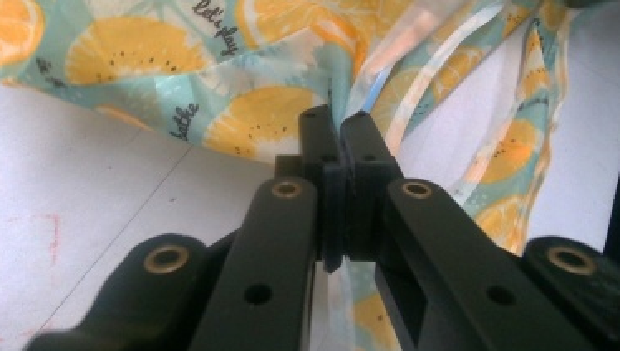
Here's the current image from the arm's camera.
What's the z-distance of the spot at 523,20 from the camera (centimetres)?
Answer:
Estimated at 21.0 cm.
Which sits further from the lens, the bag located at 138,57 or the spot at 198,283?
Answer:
The bag located at 138,57 lies farther out.
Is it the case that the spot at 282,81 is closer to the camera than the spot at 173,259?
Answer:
No.
